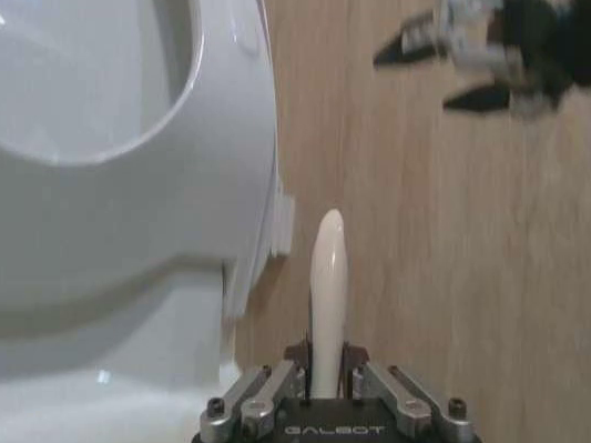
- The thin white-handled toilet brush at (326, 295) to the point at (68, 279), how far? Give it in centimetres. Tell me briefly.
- The distance is about 17.9 centimetres.
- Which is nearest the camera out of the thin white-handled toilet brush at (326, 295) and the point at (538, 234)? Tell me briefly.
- The thin white-handled toilet brush at (326, 295) is closest.
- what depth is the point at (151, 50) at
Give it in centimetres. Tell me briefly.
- The depth is 34.8 centimetres.
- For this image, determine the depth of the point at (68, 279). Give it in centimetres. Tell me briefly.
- Approximately 24.5 centimetres.
